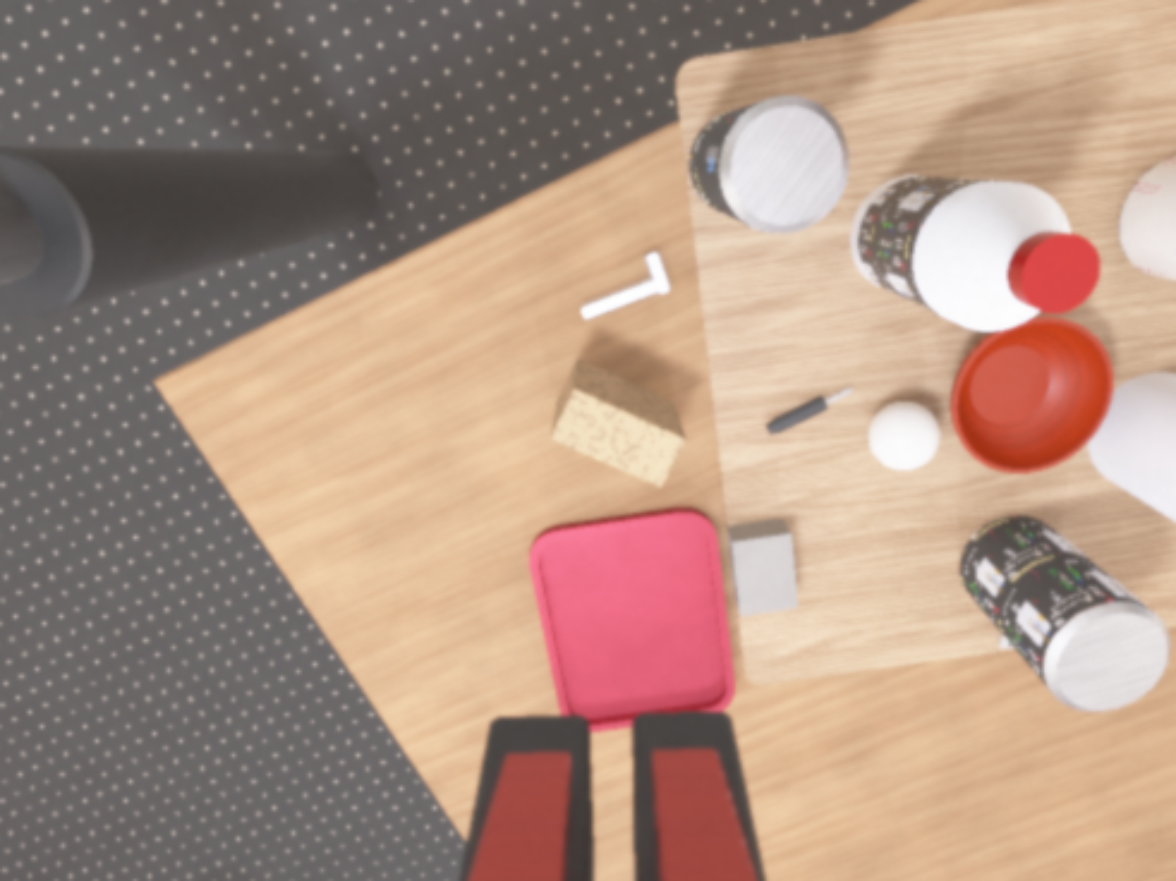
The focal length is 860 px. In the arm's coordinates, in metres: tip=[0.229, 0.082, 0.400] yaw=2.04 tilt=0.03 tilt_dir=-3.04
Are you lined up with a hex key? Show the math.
Hex key: at (633, 290)
Spot straight below the gripper: (599, 273)
Offset right in the picture ≈ 0.019 m
Offset up in the picture ≈ -0.009 m
Picture right, in the arm's axes = (cos(yaw), sin(yaw)) = (cos(2.04), sin(2.04)) = (-0.452, 0.892)
Picture up, in the arm's axes = (-sin(yaw), cos(yaw)) = (-0.892, -0.452)
Move = offset right * picture right + offset up * picture up = 0.019 * (-0.452, 0.892) + (-0.009) * (-0.892, -0.452) = (-0.001, 0.021) m
New position = tip + move = (0.229, 0.082) + (-0.001, 0.021) = (0.228, 0.103) m
Distance to move = sqrt((-0.001)^2 + 0.021^2) = 0.021 m
Lined up (within 0.02 m)? 0.021 >= 0.02, so no
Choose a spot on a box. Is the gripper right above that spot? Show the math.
Box: at (619, 422)
Spot straight below the gripper: (599, 273)
Offset right in the picture ≈ 0.008 m
Offset up in the picture ≈ -0.067 m
Picture right, in the arm's axes = (cos(yaw), sin(yaw)) = (cos(2.04), sin(2.04)) = (-0.452, 0.892)
Picture up, in the arm's axes = (-sin(yaw), cos(yaw)) = (-0.892, -0.452)
Move = offset right * picture right + offset up * picture up = 0.008 * (-0.452, 0.892) + (-0.067) * (-0.892, -0.452) = (0.056, 0.037) m
New position = tip + move = (0.229, 0.082) + (0.056, 0.037) = (0.285, 0.119) m
Distance to move = sqrt(0.056^2 + 0.037^2) = 0.067 m
Lined up (within 0.02 m)? 0.067 >= 0.02, so no
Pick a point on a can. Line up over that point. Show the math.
Can: at (772, 163)
Spot straight below the gripper: (599, 273)
Offset right in the picture ≈ 0.071 m
Offset up in the picture ≈ 0.060 m
Picture right, in the arm's axes = (cos(yaw), sin(yaw)) = (cos(2.04), sin(2.04)) = (-0.452, 0.892)
Picture up, in the arm's axes = (-sin(yaw), cos(yaw)) = (-0.892, -0.452)
Move = offset right * picture right + offset up * picture up = 0.071 * (-0.452, 0.892) + 0.060 * (-0.892, -0.452) = (-0.086, 0.036) m
New position = tip + move = (0.229, 0.082) + (-0.086, 0.036) = (0.143, 0.118) m
Distance to move = sqrt((-0.086)^2 + 0.036^2) = 0.093 m
Already lined up (within 0.02 m)? 0.093 >= 0.02, so no
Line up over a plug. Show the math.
Plug: at (803, 412)
Spot straight below the gripper: (599, 273)
Offset right in the picture ≈ 0.119 m
Offset up in the picture ≈ -0.082 m
Picture right, in the arm's axes = (cos(yaw), sin(yaw)) = (cos(2.04), sin(2.04)) = (-0.452, 0.892)
Picture up, in the arm's axes = (-sin(yaw), cos(yaw)) = (-0.892, -0.452)
Move = offset right * picture right + offset up * picture up = 0.119 * (-0.452, 0.892) + (-0.082) * (-0.892, -0.452) = (0.019, 0.143) m
New position = tip + move = (0.229, 0.082) + (0.019, 0.143) = (0.248, 0.225) m
Distance to move = sqrt(0.019^2 + 0.143^2) = 0.144 m
Already lined up (within 0.02 m)? 0.144 >= 0.02, so no
